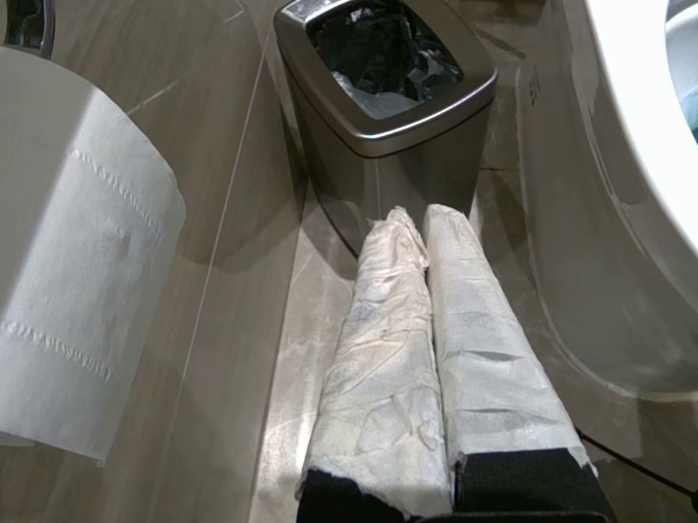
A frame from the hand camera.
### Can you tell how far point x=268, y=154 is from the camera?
Around 26.9 in.

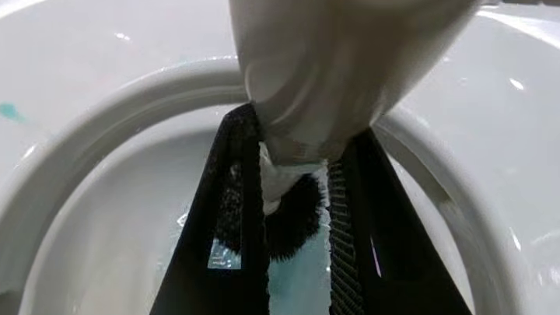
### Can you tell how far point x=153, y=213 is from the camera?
Around 14.3 in.

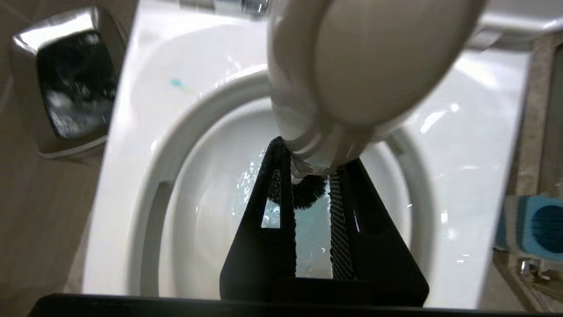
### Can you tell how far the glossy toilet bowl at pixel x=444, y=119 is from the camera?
Around 10.6 in.

